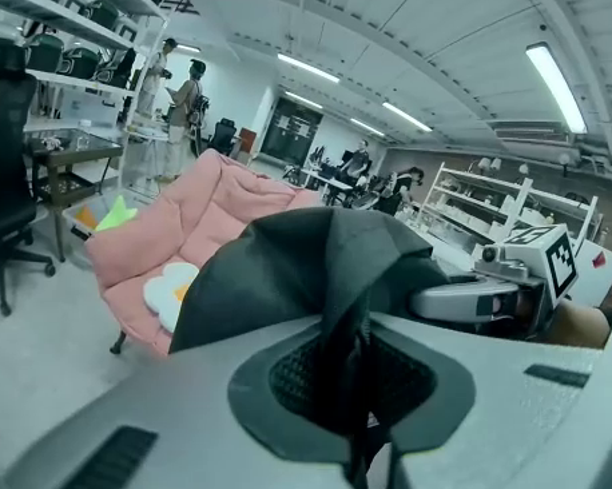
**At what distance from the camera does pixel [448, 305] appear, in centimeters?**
14.3 centimeters

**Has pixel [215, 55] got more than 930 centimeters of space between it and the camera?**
no

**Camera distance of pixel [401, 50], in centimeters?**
173.2 centimeters

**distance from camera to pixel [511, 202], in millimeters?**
2040 millimeters

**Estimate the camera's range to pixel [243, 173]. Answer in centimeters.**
95.0 centimeters

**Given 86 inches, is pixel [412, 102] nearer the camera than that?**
no

